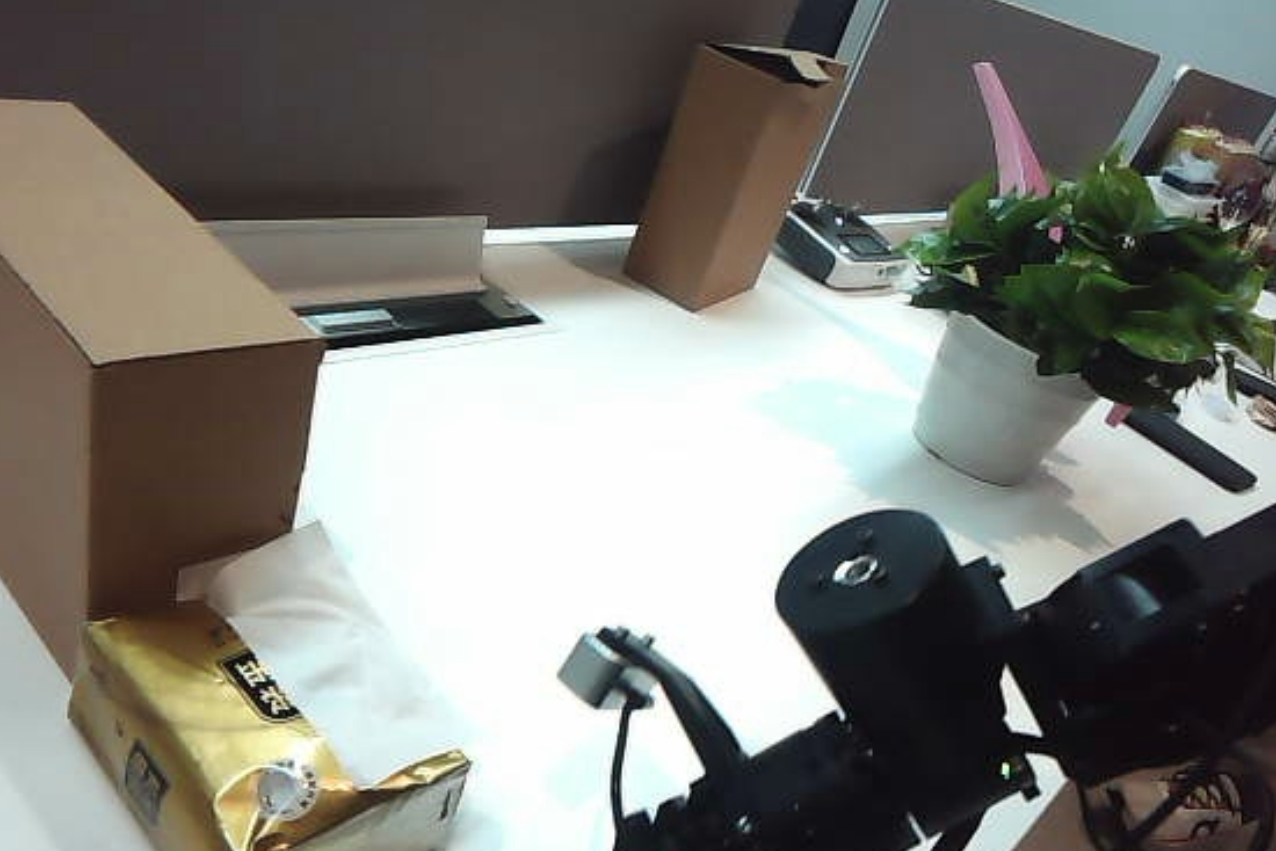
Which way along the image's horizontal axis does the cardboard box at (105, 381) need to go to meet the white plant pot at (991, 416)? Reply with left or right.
right
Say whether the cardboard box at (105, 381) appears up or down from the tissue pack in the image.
up
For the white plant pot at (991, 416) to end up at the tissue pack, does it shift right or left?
left
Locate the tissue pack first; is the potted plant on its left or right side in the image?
right
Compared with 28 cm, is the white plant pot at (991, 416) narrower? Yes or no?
yes
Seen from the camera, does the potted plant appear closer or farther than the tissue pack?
farther
